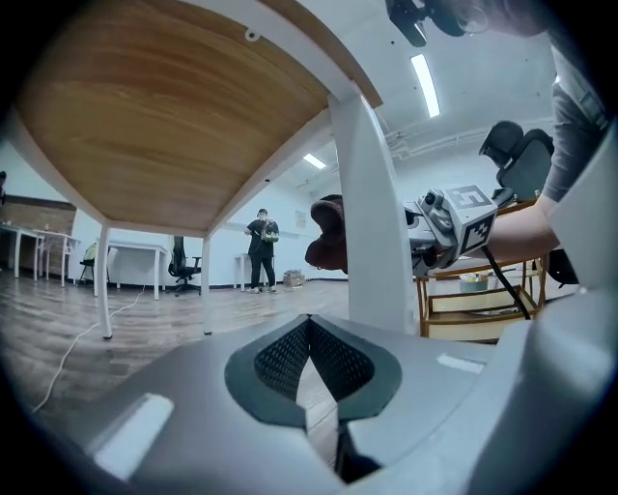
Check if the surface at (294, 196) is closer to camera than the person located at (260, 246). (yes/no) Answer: no
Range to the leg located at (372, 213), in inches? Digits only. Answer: 4.8
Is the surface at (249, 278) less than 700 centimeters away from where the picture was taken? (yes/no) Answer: yes
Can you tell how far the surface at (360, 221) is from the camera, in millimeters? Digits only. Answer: 129
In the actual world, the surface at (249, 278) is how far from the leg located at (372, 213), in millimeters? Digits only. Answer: 3454
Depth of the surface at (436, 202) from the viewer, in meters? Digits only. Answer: 0.163
